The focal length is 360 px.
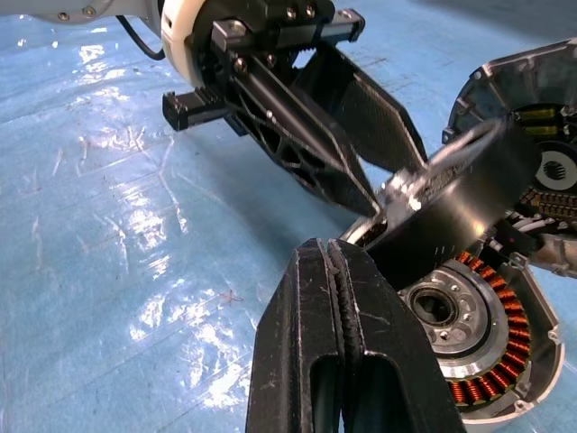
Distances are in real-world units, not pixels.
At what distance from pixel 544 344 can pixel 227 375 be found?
129mm

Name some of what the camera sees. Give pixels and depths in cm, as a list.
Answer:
- motor housing (478,329): 12.6 cm

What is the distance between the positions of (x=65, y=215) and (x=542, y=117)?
0.850ft

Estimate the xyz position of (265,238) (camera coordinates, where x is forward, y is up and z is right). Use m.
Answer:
(0.216, -0.013, -0.012)

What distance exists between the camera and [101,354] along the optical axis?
0.167 meters

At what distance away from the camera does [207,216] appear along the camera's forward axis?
23.1 cm

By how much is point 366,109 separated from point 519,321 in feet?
0.324

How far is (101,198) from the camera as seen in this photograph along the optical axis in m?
0.246

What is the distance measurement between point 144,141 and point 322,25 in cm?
20.0

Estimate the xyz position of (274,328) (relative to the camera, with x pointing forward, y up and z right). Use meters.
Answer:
(0.067, -0.021, -0.002)

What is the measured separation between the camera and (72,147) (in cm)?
29.0

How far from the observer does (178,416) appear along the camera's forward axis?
0.148 metres

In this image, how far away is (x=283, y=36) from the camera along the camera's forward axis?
5.42 inches

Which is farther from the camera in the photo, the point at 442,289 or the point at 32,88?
the point at 32,88

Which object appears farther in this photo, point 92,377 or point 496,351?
point 92,377

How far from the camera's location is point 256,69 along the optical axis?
13.0 cm

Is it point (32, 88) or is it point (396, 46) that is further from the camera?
point (396, 46)

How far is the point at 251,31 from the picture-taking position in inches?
5.11
